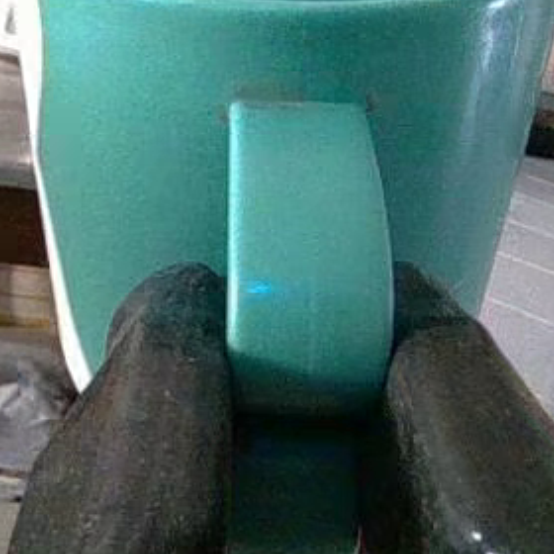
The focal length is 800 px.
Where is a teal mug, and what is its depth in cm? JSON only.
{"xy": [299, 103], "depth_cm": 8.6}
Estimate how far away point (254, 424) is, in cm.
7.5
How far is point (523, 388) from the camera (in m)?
0.068
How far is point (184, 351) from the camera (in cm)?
7.1
